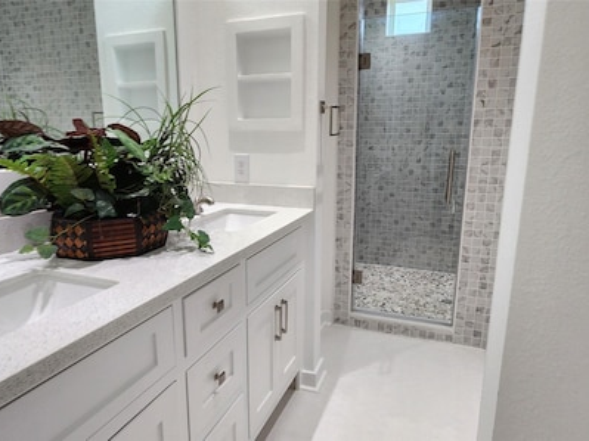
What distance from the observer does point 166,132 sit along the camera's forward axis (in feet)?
3.82

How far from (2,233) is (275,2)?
4.27 feet

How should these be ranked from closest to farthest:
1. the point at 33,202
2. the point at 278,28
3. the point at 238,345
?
the point at 33,202, the point at 238,345, the point at 278,28

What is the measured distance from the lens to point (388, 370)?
6.94ft

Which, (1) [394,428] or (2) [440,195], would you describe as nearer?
(1) [394,428]

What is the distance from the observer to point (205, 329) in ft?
3.44

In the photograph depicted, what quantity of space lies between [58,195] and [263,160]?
3.03ft

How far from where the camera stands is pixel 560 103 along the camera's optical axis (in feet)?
2.12

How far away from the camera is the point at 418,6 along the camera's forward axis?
2866 millimetres

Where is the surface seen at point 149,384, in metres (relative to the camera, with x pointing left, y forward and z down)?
(0.31, 0.85, 0.35)

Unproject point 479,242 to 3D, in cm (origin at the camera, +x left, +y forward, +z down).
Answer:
(-99, 222, 12)

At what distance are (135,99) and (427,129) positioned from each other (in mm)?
2166

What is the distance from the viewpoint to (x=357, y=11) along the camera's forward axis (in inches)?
87.0

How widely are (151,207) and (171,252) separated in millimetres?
139

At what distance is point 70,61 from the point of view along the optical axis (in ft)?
4.42

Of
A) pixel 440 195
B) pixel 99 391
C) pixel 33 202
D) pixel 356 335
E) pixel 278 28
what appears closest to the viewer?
pixel 99 391

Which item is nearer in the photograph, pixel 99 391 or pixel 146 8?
pixel 99 391

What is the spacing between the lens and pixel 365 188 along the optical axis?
3.22 meters

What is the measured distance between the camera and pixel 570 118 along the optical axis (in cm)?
65

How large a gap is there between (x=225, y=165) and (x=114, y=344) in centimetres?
123

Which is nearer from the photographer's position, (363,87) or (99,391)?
(99,391)

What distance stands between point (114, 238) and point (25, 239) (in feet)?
1.03

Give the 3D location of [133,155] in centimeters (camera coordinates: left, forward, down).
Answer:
(44, 109, -18)
